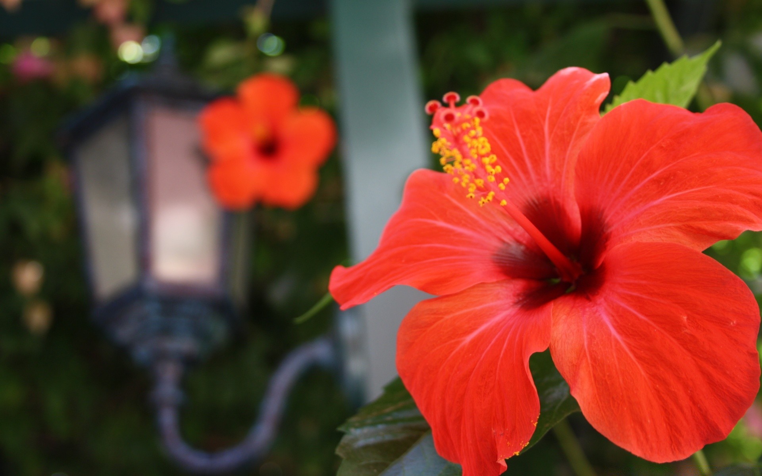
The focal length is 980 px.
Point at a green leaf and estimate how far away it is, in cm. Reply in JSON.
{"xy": [411, 436], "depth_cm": 32.3}
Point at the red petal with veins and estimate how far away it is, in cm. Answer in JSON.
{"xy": [439, 246], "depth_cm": 33.4}
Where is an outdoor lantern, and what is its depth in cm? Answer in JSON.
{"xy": [171, 251], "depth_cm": 77.4}
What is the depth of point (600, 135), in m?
0.322
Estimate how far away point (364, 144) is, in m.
0.699
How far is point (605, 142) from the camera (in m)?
0.322
